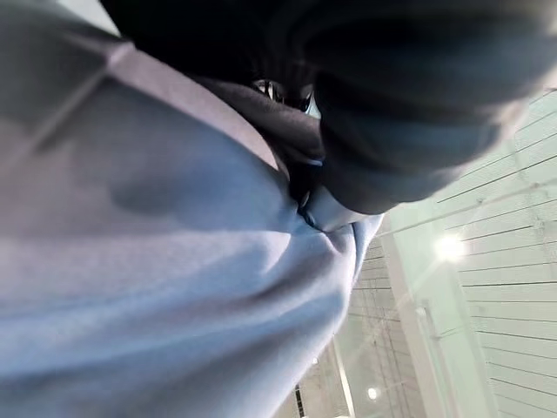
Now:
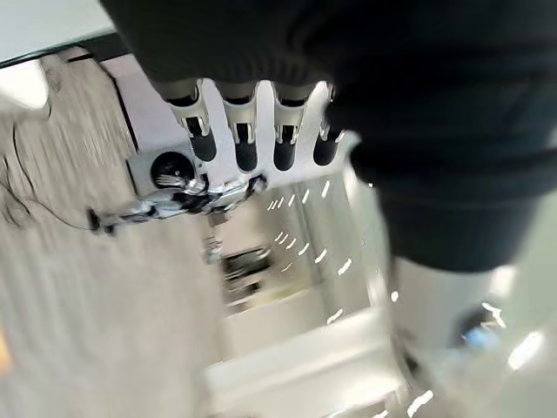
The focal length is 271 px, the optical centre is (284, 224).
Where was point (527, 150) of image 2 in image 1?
on the gripper
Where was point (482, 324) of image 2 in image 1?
moved
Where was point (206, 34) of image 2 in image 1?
on the gripper
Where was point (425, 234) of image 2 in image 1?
on the gripper
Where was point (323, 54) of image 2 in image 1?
on the gripper
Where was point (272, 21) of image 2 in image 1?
on the gripper
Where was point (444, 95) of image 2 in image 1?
on the gripper
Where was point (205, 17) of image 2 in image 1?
on the gripper
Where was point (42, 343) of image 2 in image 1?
out of view
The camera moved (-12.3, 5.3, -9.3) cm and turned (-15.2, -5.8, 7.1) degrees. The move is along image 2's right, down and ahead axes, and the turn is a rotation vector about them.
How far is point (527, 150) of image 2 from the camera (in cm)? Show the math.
Match in image 1: it moves with the camera, so can't triangulate
Depth ≈ 6.5 cm
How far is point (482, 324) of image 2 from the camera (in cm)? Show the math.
Match in image 1: it moved, so can't triangulate
Depth ≈ 14.8 cm
